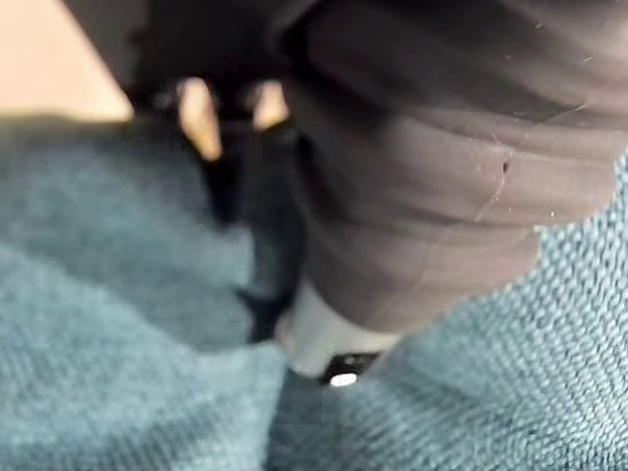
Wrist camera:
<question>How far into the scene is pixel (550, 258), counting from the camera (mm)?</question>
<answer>I'd say 93 millimeters.</answer>
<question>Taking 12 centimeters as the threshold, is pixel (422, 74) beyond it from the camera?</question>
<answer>No.</answer>
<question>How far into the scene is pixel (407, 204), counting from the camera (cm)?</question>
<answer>It's 6.5 centimeters away.</answer>
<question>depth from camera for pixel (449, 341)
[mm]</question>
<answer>Pixel (449, 341) sits about 98 millimeters away.</answer>
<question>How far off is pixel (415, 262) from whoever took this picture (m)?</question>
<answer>Around 0.069 meters.</answer>
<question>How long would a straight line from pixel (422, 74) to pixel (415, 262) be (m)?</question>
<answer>approx 0.029 meters</answer>
